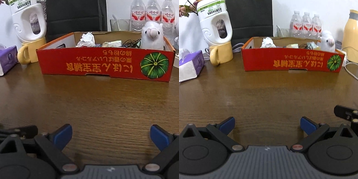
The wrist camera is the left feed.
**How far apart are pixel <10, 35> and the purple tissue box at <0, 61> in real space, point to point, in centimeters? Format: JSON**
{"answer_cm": 58.8}

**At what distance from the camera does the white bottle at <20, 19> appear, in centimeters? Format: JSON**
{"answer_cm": 40.4}

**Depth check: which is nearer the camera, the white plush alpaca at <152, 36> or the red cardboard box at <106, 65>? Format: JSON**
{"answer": "white plush alpaca"}

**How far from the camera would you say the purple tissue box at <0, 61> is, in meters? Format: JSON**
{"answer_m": 0.398}

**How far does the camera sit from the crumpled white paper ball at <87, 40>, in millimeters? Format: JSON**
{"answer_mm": 450}

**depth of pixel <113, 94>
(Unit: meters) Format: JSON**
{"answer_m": 0.255}

